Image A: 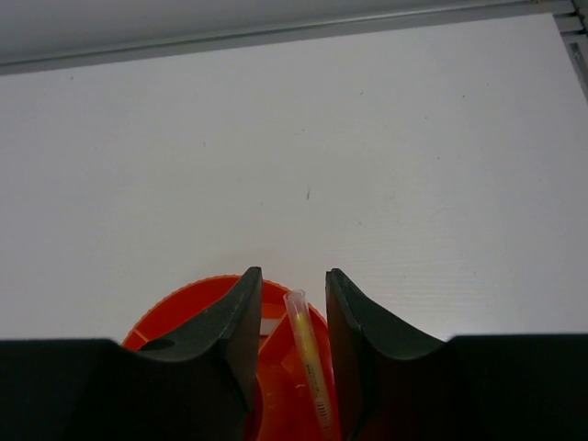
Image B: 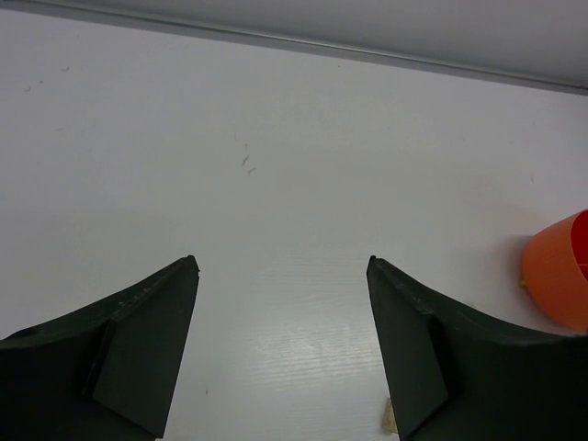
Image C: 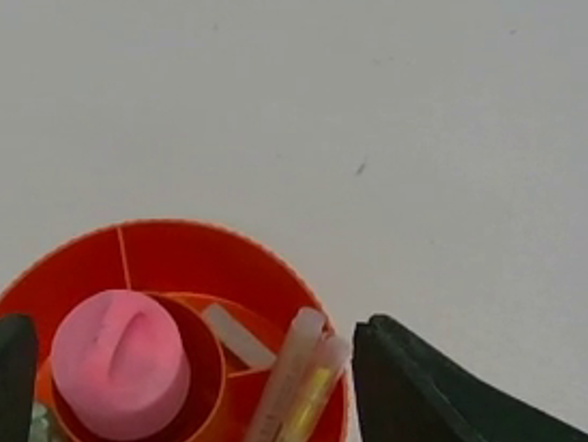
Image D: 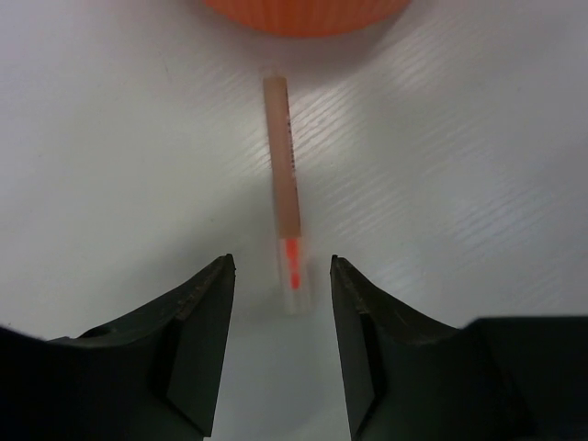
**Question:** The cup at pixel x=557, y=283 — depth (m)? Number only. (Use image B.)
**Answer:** 0.434

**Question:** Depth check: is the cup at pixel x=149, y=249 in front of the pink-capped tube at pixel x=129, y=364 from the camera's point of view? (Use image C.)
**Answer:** no

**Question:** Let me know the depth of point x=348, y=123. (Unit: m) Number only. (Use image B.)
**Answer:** 0.539

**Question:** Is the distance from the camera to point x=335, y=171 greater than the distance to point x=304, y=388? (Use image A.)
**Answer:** yes

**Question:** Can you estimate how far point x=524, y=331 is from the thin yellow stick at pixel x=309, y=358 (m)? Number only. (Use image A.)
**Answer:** 0.179

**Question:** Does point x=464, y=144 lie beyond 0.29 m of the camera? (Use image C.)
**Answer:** yes

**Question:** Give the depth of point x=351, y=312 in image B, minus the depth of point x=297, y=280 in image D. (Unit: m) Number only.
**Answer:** 0.233

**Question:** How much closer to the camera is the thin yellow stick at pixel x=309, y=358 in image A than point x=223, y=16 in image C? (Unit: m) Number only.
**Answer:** 0.318

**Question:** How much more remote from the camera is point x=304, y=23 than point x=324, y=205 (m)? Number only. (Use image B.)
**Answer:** 0.143

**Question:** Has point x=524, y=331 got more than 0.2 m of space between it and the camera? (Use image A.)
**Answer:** yes

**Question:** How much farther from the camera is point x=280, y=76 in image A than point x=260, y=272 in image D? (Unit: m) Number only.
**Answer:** 0.236

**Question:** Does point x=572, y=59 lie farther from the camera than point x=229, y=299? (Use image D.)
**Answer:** yes

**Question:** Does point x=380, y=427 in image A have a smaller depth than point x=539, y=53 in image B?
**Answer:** yes

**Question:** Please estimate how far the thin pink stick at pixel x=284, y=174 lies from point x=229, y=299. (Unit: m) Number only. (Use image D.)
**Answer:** 0.066

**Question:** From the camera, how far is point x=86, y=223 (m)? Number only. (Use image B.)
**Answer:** 0.386

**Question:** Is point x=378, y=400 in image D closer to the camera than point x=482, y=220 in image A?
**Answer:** yes

